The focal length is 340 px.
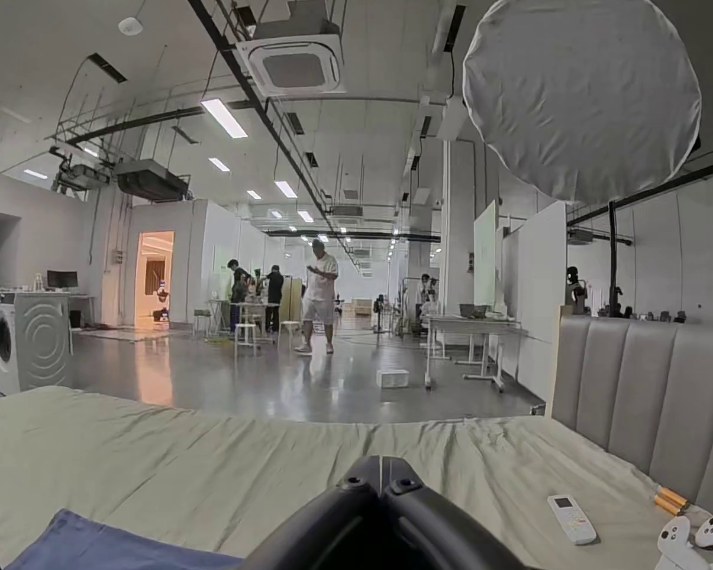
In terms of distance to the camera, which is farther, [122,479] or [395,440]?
[395,440]

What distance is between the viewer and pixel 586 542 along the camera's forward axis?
0.331 meters

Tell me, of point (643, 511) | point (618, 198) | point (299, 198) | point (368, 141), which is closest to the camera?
point (643, 511)

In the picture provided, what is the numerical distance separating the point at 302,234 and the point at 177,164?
3.451 metres

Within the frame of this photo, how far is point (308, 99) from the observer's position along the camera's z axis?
6.341m

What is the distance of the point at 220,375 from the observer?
11.519 feet

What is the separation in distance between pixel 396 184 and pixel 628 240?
694.4cm

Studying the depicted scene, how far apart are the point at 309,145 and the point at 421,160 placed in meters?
2.724

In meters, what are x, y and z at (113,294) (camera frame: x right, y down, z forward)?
(-5.532, 0.089, 6.420)

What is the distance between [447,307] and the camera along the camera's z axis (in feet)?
19.217

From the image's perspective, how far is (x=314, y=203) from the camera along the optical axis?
8.137 metres

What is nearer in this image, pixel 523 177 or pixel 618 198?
pixel 618 198

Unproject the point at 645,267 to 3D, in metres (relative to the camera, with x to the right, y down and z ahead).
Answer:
(7.995, -0.706, 7.039)

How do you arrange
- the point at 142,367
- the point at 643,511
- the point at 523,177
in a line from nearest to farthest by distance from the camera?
the point at 643,511, the point at 523,177, the point at 142,367

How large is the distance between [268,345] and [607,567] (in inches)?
224.90

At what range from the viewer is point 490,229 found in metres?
3.949

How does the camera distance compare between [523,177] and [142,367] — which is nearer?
[523,177]

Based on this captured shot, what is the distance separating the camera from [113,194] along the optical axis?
629.7 cm

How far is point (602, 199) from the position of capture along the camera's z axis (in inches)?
38.53

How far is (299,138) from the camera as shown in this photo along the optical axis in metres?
7.611

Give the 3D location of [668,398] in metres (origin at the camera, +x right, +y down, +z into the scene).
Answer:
(0.649, 0.221, 0.466)

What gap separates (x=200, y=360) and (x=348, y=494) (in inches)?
186.48

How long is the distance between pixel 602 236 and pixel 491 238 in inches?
269.69
